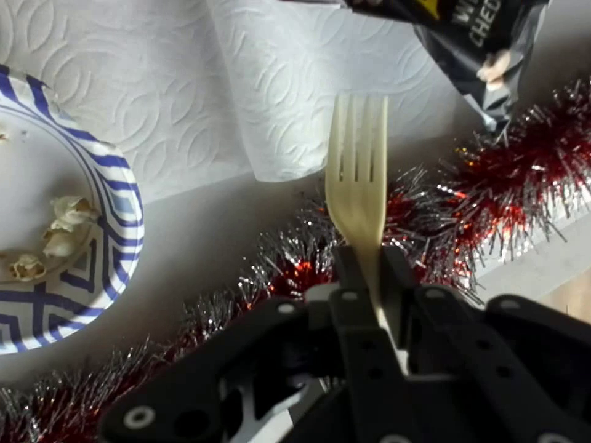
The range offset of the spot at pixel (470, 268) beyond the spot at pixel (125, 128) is 4 cm.
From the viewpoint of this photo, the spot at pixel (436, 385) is 10 cm away.
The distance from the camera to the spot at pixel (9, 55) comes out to 22 cm.
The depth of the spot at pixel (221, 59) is 25 cm.
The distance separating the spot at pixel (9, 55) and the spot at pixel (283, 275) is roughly 18 cm.
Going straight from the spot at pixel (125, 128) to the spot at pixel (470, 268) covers 22 cm.
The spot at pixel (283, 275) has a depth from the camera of 27 cm.
